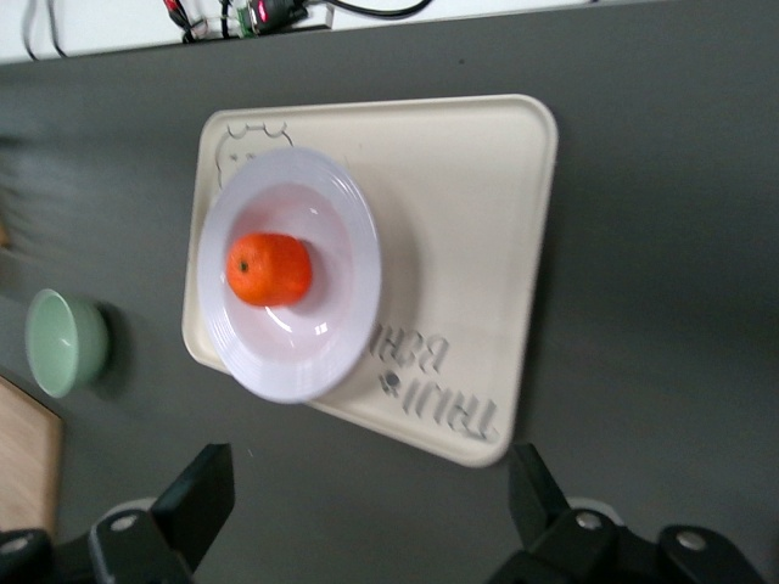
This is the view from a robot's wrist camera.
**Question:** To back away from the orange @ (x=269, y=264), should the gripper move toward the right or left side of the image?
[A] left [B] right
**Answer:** [B] right

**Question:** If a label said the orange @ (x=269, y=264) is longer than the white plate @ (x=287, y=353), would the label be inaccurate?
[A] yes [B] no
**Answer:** [A] yes

